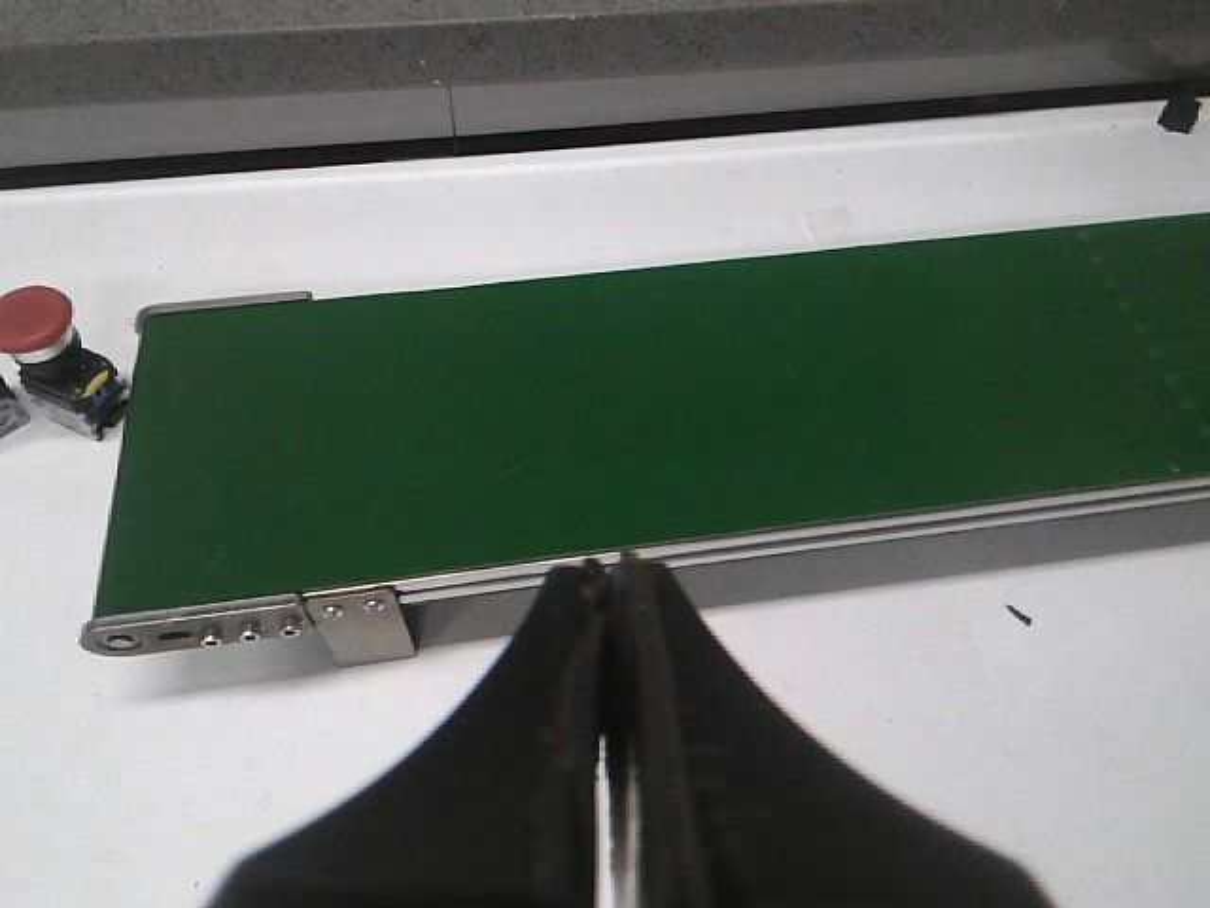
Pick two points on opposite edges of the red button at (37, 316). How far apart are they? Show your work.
Actual size ~ 3.5 cm
Edges: (37, 286), (37, 360)
Size in pixels = 360 - 286 = 74 px
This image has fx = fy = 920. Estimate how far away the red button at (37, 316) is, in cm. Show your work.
Distance from the camera = focal length * actual size / size in pixels = 920 * 3.5 / 74 = 43.5 cm
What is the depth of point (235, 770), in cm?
37.9
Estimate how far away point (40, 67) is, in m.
0.504
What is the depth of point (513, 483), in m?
0.381
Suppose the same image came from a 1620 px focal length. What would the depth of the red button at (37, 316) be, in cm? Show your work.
Distance from the camera = focal length * actual size / size in pixels = 1620 * 3.5 / 74 = 76.6 cm
